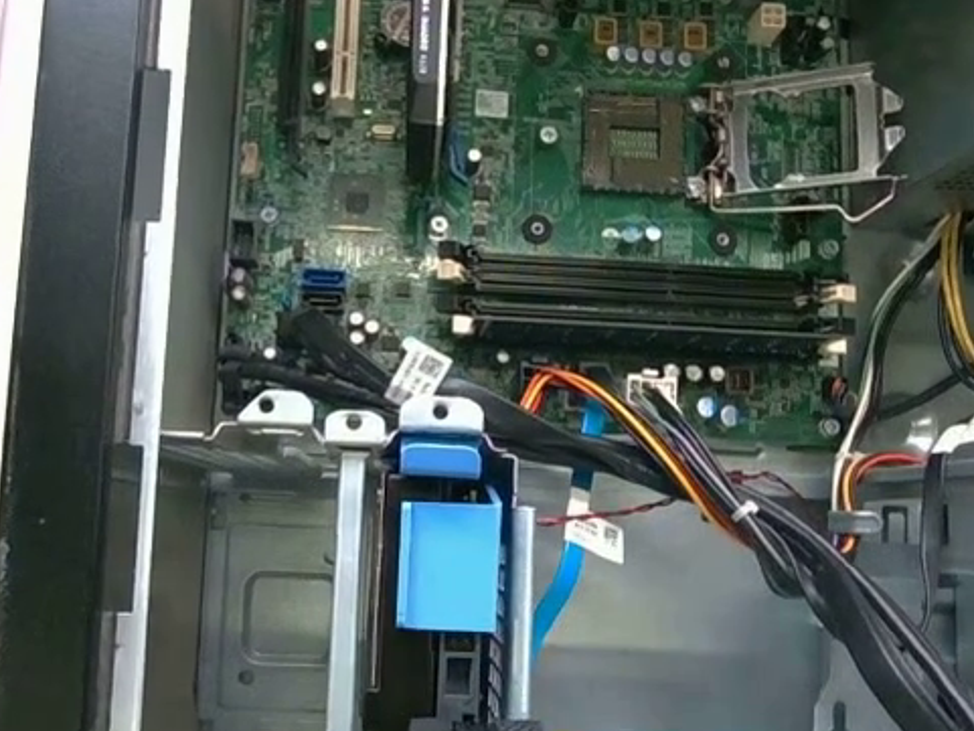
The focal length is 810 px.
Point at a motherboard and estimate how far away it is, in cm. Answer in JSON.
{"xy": [478, 138], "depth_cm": 32.4}
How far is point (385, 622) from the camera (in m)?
0.171
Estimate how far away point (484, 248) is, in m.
0.320
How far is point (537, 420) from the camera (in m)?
0.244
